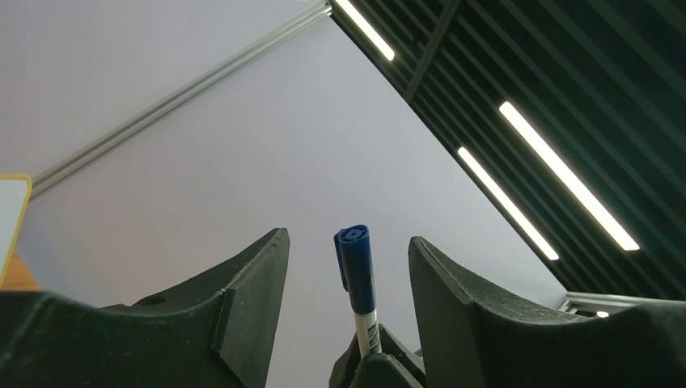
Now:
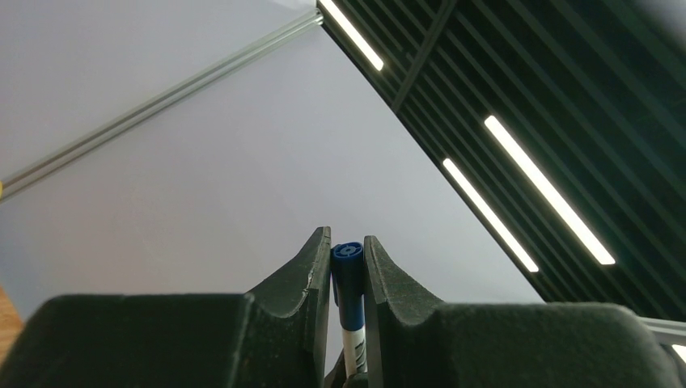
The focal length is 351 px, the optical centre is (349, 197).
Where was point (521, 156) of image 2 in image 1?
[538, 142]
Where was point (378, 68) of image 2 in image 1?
[389, 58]
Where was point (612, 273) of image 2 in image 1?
[636, 259]
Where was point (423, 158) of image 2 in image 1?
[438, 147]
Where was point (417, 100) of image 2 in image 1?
[429, 89]
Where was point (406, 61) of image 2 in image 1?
[417, 49]
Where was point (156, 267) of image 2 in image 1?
[177, 260]
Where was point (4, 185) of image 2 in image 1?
[33, 184]
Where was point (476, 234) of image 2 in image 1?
[492, 222]
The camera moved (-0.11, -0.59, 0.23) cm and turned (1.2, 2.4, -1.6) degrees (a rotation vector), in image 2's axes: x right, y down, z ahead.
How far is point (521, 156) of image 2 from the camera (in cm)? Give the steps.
In image 1: (538, 142)
Lens distortion: small
Corrected for the turn = (538, 142) rotated by (-1.2, -2.4, 1.6) degrees = (520, 156)
Parallax in x = 520 − 521 = -1 px, too small to triangulate
Depth by eye ≈ 241.6 cm
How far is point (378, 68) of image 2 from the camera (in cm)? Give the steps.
In image 1: (389, 58)
Lens distortion: small
Corrected for the turn = (389, 58) rotated by (-1.2, -2.4, 1.6) degrees = (378, 68)
Parallax in x = 378 − 378 = 0 px, too small to triangulate
Depth by eye ≈ 310.6 cm
